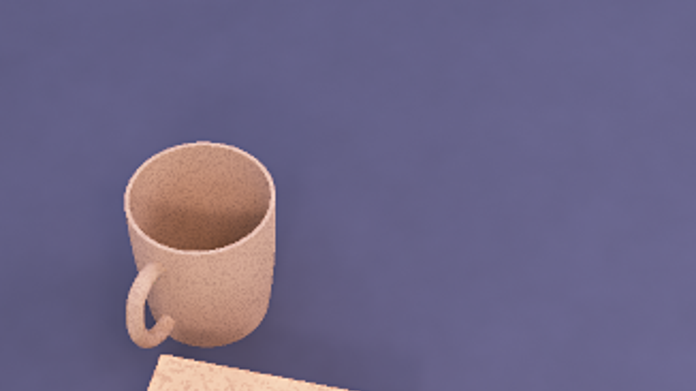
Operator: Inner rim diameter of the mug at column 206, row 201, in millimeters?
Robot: 80
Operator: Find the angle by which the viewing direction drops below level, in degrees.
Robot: 48
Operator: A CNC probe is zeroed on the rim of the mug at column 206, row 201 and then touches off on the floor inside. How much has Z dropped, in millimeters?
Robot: 90
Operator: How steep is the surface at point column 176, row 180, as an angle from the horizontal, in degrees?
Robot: 88
